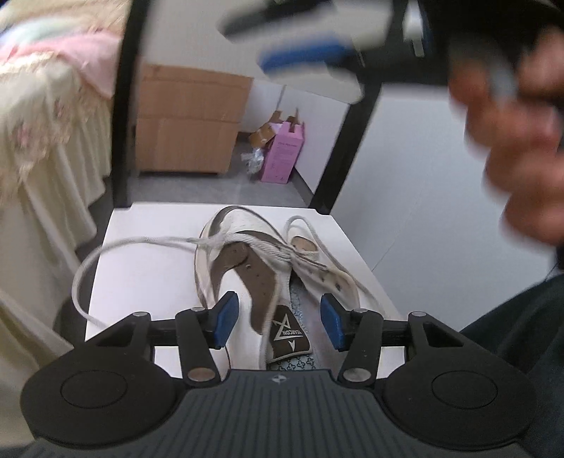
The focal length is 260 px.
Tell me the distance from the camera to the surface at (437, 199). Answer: 57 centimeters
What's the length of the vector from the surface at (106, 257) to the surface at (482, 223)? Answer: 67 centimeters
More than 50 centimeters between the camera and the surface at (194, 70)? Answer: Yes
